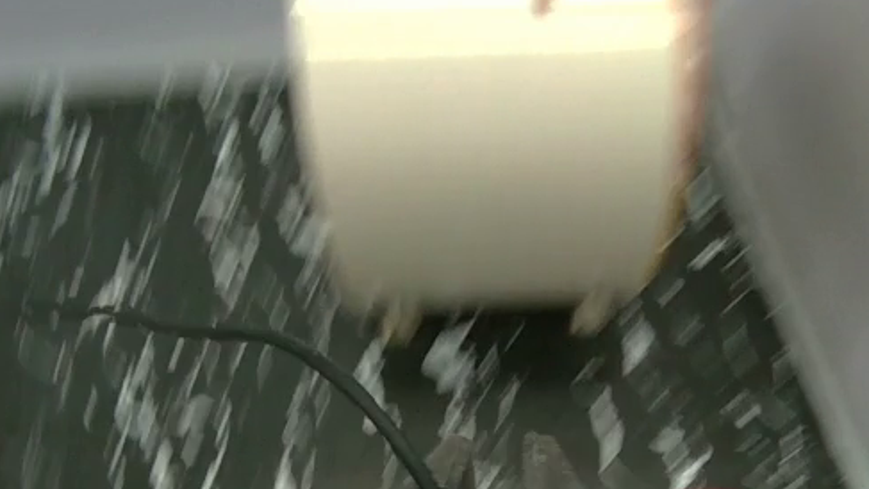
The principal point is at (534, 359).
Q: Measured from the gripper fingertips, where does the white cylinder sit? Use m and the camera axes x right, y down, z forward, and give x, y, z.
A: (-0.010, -0.119, 0.177)
